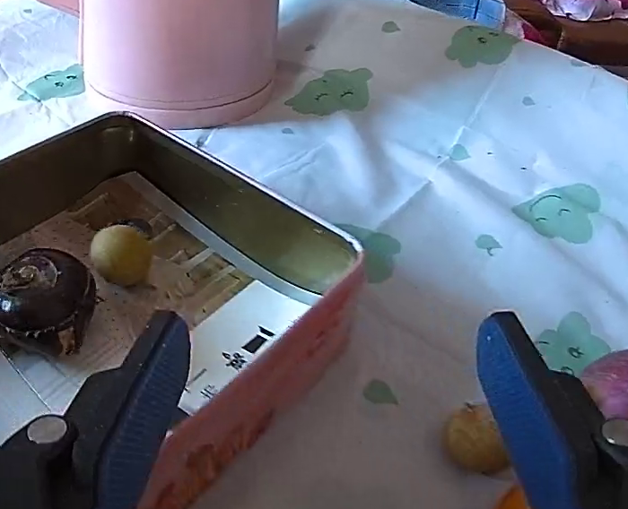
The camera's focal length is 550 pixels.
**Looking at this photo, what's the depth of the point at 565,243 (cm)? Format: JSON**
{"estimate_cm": 29.0}

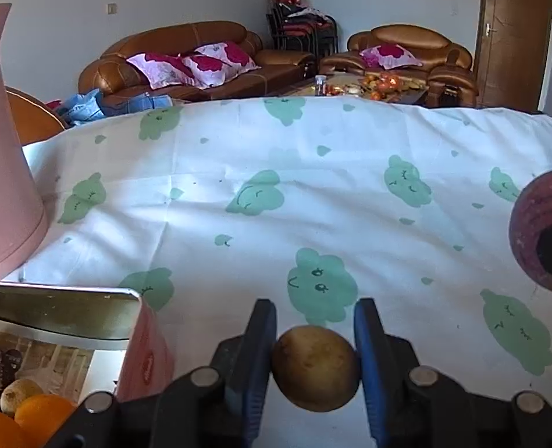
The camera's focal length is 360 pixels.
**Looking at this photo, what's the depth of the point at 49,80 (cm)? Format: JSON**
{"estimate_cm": 195.7}

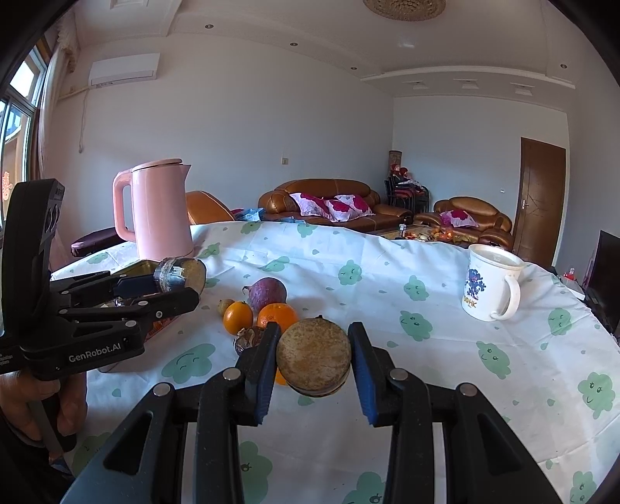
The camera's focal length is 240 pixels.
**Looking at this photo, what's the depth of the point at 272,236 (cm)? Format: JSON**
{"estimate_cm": 51.0}

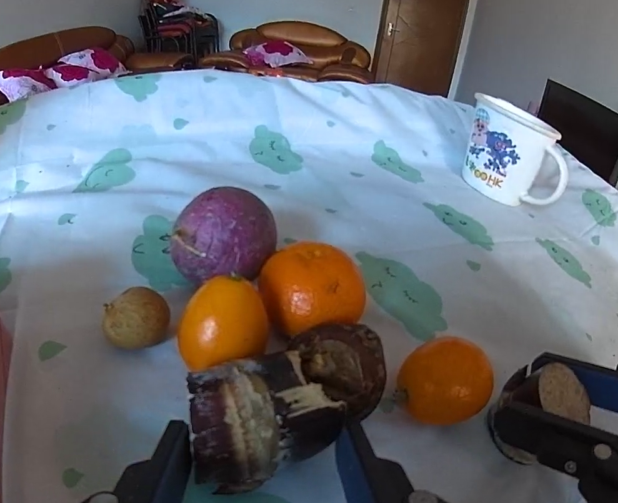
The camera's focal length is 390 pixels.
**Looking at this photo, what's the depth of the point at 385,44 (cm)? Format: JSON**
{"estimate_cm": 367.6}

